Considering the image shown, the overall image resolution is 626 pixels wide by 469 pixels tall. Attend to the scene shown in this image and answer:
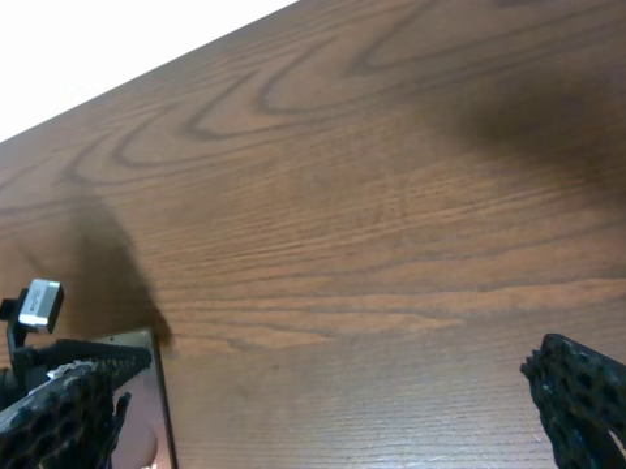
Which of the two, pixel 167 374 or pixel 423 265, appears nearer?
pixel 423 265

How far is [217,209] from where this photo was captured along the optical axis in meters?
0.433

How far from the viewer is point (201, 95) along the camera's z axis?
1.567 ft

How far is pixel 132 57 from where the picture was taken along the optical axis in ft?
1.647

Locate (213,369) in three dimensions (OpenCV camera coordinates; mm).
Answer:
(-94, 127, 395)

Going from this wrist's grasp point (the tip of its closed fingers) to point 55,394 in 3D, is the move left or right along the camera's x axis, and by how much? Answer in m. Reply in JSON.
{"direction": "left", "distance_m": 0.046}

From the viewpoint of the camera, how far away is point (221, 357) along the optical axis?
39.5 centimetres

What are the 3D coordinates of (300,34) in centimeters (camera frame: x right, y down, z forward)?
(-1.3, -20.8, 43.7)

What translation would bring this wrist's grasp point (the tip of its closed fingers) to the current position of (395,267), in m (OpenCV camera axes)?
(0.069, -0.007, 0.250)

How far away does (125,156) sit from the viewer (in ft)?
1.670

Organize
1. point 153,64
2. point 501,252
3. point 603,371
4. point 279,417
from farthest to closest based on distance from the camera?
point 153,64 > point 279,417 > point 501,252 > point 603,371

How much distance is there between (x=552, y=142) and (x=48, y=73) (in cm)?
55.9

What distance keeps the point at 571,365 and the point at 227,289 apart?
353 millimetres

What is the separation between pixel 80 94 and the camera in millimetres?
556

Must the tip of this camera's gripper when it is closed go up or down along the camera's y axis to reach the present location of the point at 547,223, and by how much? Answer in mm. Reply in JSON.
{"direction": "up", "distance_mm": 42}

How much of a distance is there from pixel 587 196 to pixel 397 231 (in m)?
0.137

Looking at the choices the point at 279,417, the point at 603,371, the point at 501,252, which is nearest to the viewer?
the point at 603,371

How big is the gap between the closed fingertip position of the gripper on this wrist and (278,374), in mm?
287

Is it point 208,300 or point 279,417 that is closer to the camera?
point 279,417

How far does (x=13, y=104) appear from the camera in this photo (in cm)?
56.0

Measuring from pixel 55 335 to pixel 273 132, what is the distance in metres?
0.352

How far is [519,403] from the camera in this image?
0.290 m

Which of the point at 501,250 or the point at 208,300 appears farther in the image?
the point at 208,300

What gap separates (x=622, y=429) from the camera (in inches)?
2.69

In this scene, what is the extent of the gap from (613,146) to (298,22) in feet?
1.029

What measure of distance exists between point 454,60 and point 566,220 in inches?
6.42

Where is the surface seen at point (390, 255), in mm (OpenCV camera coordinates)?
(63, 18, 349)
